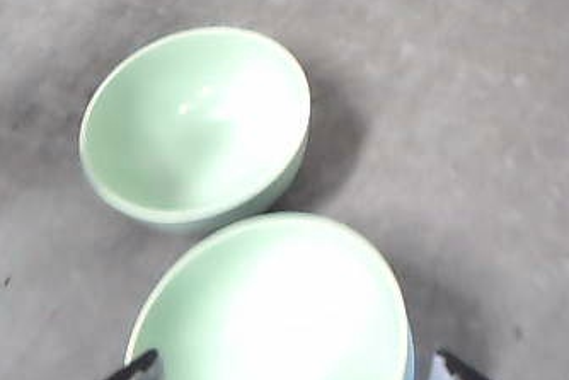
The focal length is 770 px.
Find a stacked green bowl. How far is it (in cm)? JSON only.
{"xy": [278, 360], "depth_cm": 39.1}
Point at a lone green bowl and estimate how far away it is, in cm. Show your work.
Position in the image: (196, 121)
Opposite edges: (80, 128), (309, 128)
Span in pixels = 309 - 80 = 229 px
True span ~ 13.9 cm
Distance = focal length * true span / span in pixels = 770 * 13.9 / 229 = 46.7 cm
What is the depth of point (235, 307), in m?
0.402
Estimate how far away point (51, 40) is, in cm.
57.8
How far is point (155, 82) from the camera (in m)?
0.488
